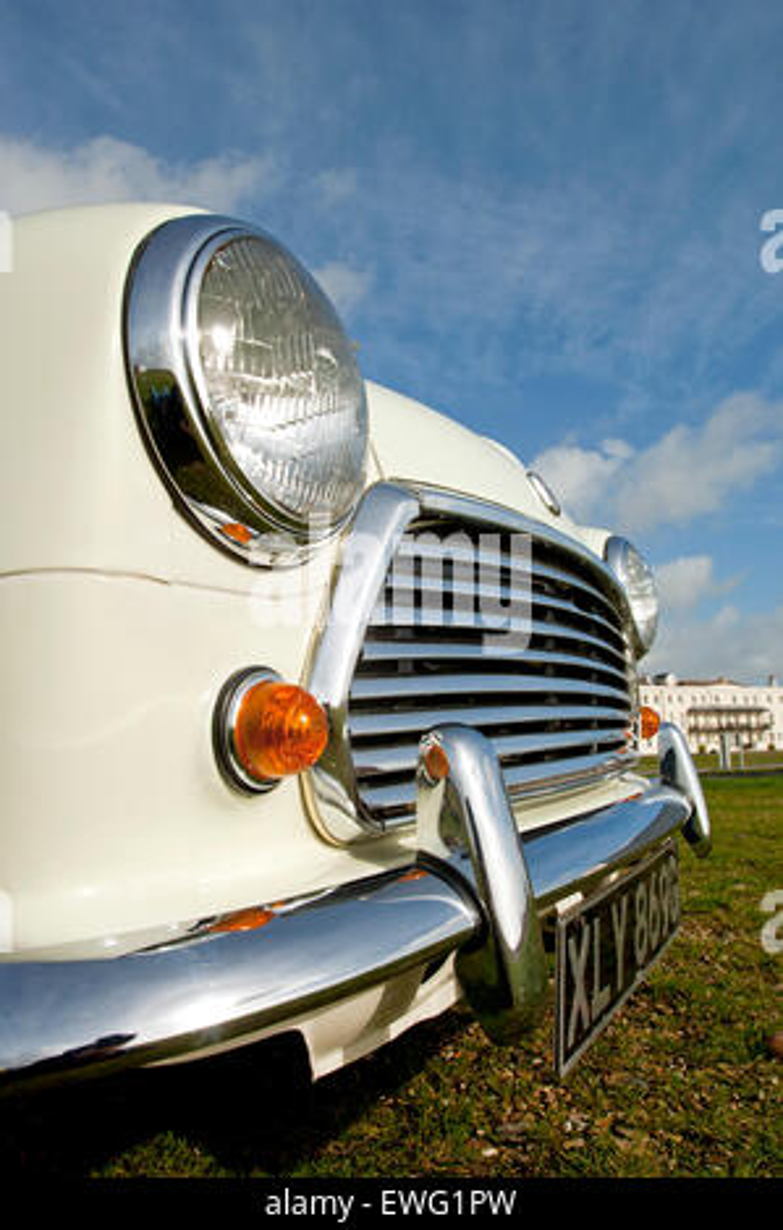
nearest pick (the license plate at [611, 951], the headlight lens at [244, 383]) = headlight lens
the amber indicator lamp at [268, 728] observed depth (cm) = 62.7
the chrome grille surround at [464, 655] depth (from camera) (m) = 0.827
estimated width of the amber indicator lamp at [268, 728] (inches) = 2.7
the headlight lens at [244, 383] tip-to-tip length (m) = 0.211
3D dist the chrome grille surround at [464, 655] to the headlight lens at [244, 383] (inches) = 12.1
